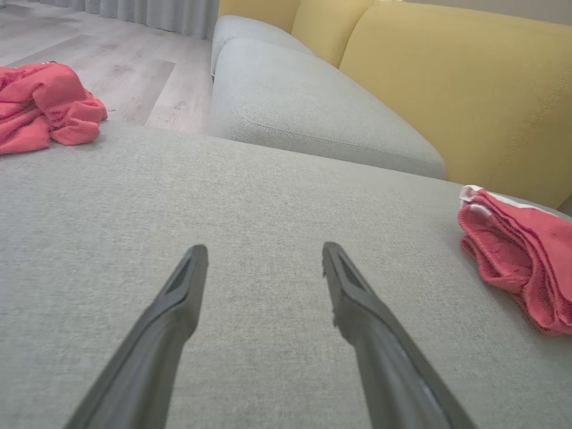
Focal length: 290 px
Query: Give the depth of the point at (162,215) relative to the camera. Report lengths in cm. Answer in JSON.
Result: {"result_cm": 22.2}
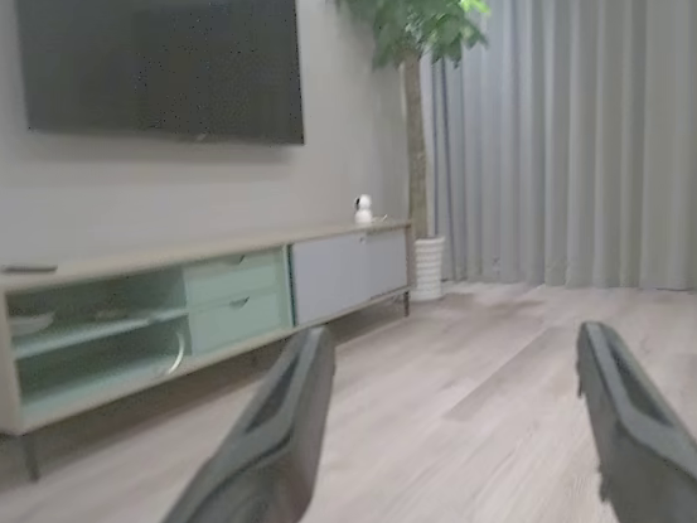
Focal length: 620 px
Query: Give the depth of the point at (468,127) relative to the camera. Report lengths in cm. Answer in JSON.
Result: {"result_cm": 414.3}
